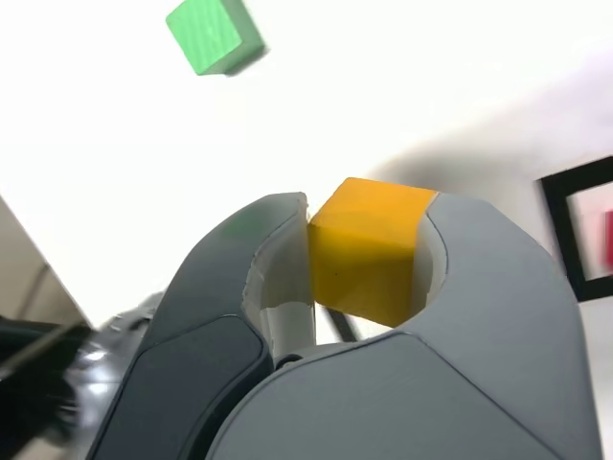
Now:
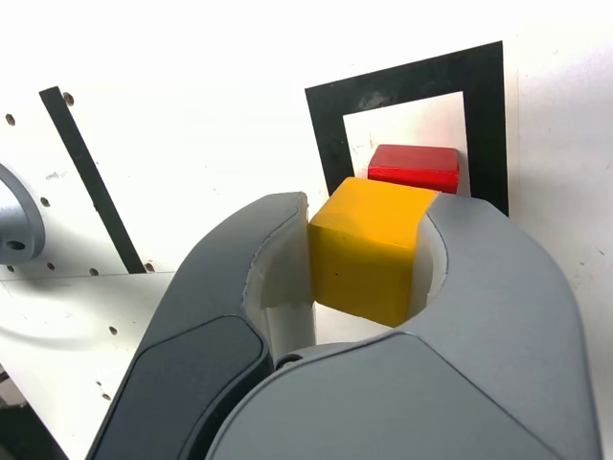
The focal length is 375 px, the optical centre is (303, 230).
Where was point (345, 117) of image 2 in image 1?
[569, 196]
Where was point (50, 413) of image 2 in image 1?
out of view
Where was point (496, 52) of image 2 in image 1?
out of view
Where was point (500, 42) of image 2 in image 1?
out of view
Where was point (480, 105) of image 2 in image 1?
out of view
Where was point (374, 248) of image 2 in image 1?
moved
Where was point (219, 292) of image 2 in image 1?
on the gripper
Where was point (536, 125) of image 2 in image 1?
out of view
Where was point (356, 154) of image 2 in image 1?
[580, 223]
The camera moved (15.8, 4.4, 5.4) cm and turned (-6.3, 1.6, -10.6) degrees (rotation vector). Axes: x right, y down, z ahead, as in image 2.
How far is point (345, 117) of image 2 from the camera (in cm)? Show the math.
Match in image 1: (569, 196)
Lens distortion: small
With the camera's turn undone = (569, 196) rotated by (6.3, -1.6, 10.6) degrees = (561, 204)
Parallax in x = 561 − 345 = 216 px
Pixels from centre = 561 − 303 = 258 px
Depth = (focal length × move right − pixels from centre × move ahead) ÷ parallax = (375 × 15.8 − 258 × 5.4) ÷ 216 = (5925 − 1393.2) ÷ 216 = 4531.8 ÷ 216 = 21.0 cm
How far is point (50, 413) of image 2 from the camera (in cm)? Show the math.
Match in image 1: out of view, so can't triangulate
Estimated depth ≈ 48.6 cm
